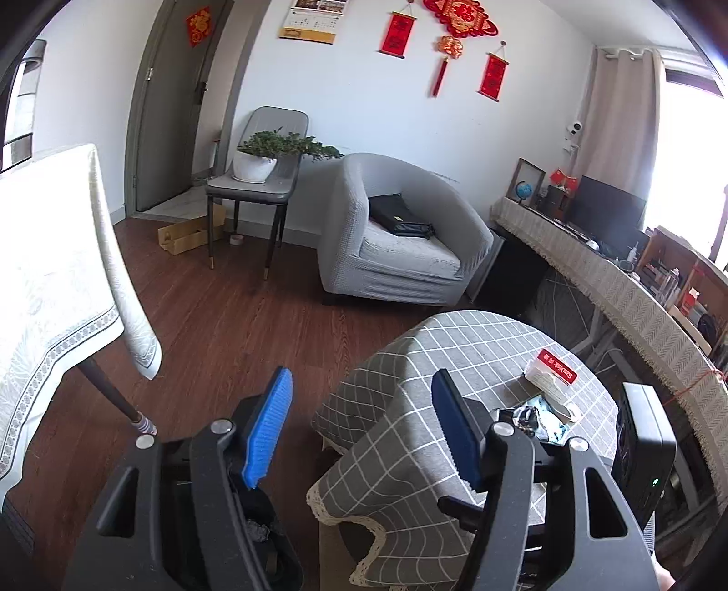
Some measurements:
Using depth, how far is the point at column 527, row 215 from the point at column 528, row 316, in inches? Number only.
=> 29.8
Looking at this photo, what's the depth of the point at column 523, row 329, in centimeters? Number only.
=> 50.7
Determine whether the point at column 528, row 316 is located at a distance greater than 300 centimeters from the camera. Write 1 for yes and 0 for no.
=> 0
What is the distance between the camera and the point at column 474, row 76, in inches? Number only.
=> 45.8
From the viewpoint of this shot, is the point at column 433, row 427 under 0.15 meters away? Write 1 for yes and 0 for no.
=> 0
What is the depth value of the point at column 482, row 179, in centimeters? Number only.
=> 154.6
